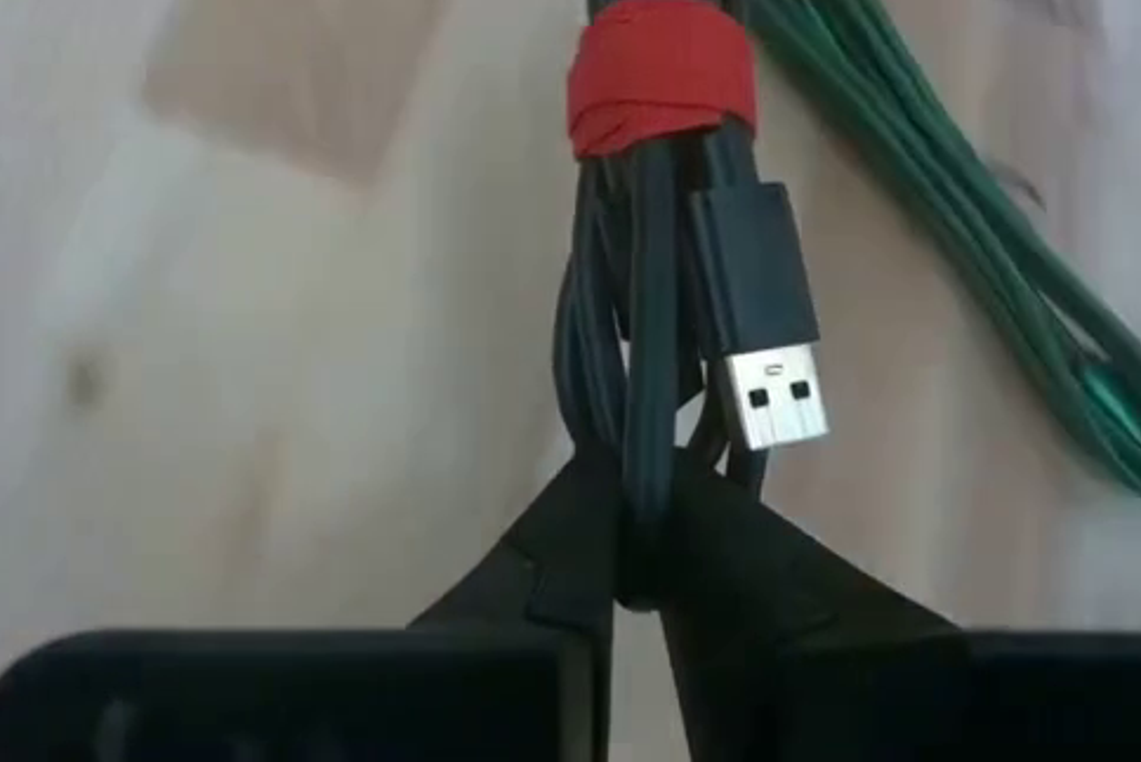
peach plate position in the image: not in the image
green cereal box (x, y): can't see any green cereal box
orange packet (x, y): no orange packet in this image
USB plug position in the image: (767, 355)
